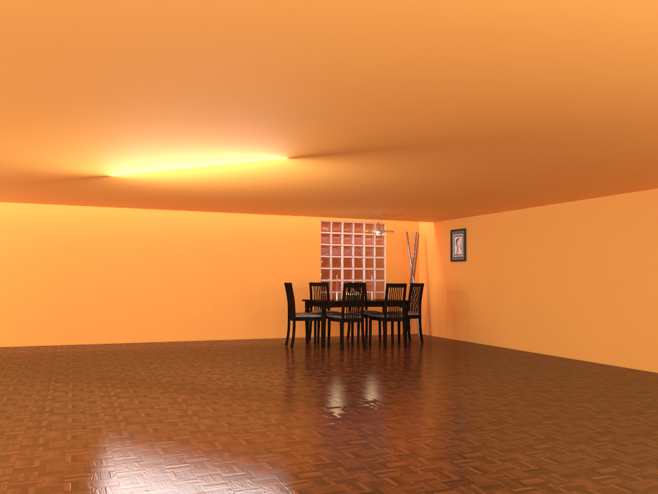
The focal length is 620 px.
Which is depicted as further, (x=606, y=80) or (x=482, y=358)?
(x=482, y=358)

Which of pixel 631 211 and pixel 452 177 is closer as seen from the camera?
pixel 452 177

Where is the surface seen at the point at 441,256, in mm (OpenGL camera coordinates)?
(1661, -135, -9178)

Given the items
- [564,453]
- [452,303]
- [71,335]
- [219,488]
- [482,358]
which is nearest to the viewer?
[219,488]

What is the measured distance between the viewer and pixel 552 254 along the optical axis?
7042 millimetres

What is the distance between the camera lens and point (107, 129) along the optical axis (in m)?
3.61

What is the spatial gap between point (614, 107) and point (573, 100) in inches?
10.4

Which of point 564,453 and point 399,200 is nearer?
point 564,453

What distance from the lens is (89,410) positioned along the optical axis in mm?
3960

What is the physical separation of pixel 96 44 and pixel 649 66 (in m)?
2.15

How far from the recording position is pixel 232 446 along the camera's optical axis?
3132 millimetres

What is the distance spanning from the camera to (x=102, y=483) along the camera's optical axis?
2.56 m

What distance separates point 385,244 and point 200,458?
6.86 metres

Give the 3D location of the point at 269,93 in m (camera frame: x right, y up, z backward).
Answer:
(-0.28, 0.72, -2.89)

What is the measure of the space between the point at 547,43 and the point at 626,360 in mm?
4738

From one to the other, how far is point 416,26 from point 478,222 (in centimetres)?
647

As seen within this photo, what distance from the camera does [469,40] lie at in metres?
2.24

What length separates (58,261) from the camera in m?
7.76

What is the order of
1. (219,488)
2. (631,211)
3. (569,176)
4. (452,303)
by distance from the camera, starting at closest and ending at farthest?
(219,488)
(569,176)
(631,211)
(452,303)

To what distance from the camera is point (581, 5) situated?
1943mm

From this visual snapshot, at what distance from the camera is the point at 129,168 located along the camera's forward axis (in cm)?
488

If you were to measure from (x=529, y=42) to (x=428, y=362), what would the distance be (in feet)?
14.8

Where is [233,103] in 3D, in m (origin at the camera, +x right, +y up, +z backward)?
(-0.47, 0.71, -3.06)
